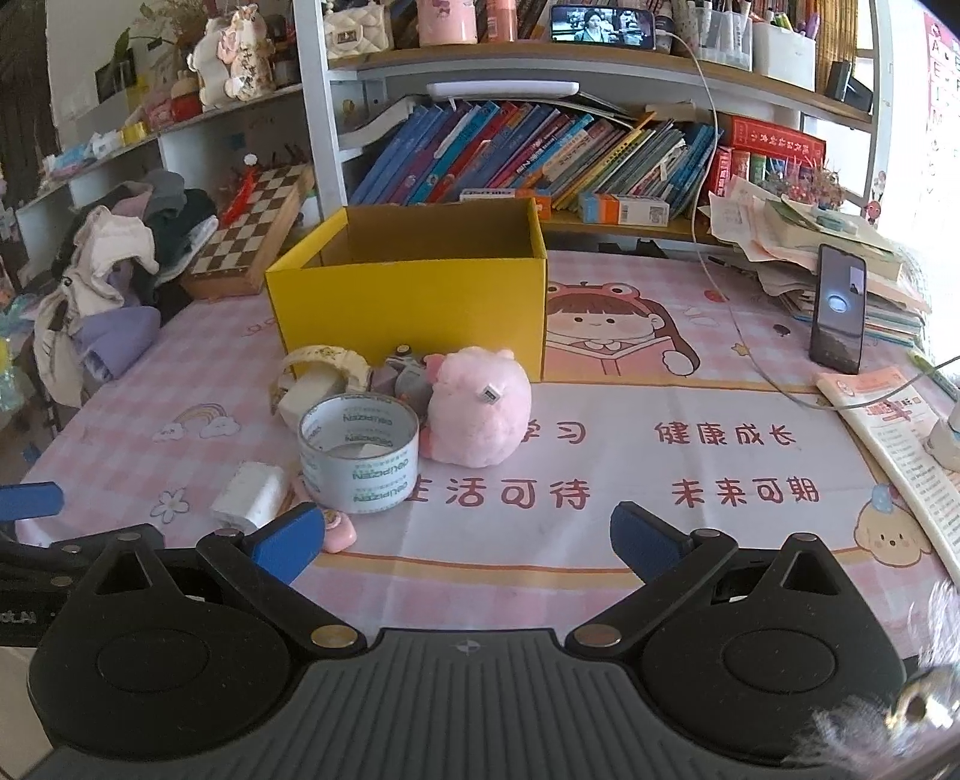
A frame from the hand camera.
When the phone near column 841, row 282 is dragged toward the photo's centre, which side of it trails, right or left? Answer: right
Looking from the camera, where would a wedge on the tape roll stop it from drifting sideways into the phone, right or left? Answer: right
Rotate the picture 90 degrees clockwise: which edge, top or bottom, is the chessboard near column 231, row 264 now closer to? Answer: top
